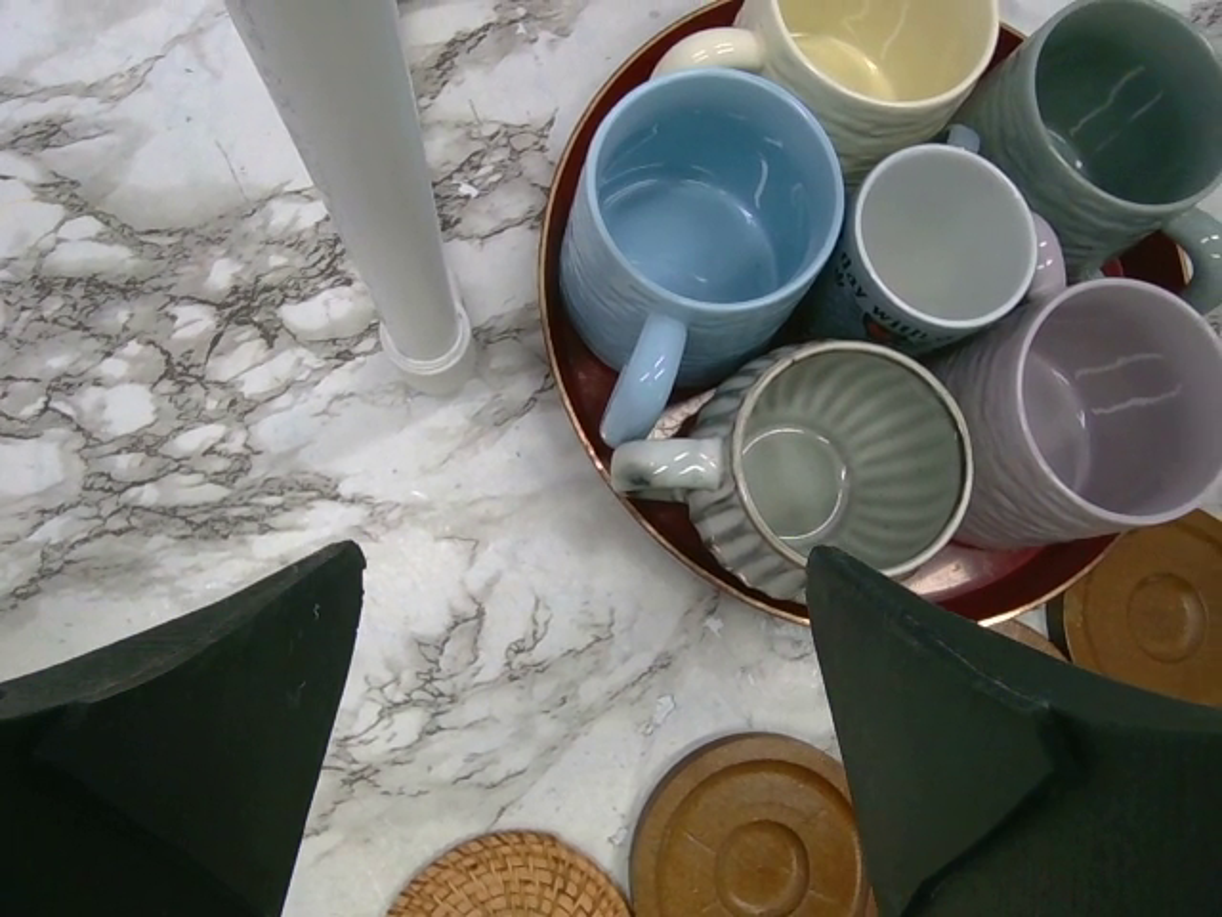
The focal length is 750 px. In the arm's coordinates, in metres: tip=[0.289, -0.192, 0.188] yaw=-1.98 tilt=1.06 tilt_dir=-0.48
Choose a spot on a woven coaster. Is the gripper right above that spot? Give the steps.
Woven coaster: at (510, 874)
Going straight down, the gripper lands at: (550, 586)
Error right in the picture ≈ -0.015 m
Error up in the picture ≈ -0.114 m
Picture right, in the arm's axes = (cos(yaw), sin(yaw)) = (cos(-1.98), sin(-1.98)) = (-0.398, -0.917)
Picture up, in the arm's axes = (-sin(yaw), cos(yaw)) = (0.917, -0.398)
Move = error right × picture right + error up × picture up = -0.015 × (-0.398, -0.917) + (-0.114) × (0.917, -0.398) = (-0.099, 0.059) m
New position = tip + move = (0.289, -0.192) + (-0.099, 0.059) = (0.190, -0.133) m
Distance to move = √((-0.099)² + 0.059²) = 0.115 m
Lined up (within 0.02 m)? 0.115 ≥ 0.02, so no
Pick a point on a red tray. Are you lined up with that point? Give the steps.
Red tray: at (986, 587)
Going straight down, the gripper lands at: (550, 586)
Error right in the picture ≈ 0.193 m
Error up in the picture ≈ -0.001 m
Picture right, in the arm's axes = (cos(yaw), sin(yaw)) = (cos(-1.98), sin(-1.98)) = (-0.398, -0.917)
Picture up, in the arm's axes = (-sin(yaw), cos(yaw)) = (0.917, -0.398)
Move = error right × picture right + error up × picture up = 0.193 × (-0.398, -0.917) + (-0.001) × (0.917, -0.398) = (-0.078, -0.177) m
New position = tip + move = (0.289, -0.192) + (-0.078, -0.177) = (0.211, -0.369) m
Distance to move = √((-0.078)² + (-0.177)²) = 0.193 m
Lined up (within 0.02 m)? 0.193 ≥ 0.02, so no
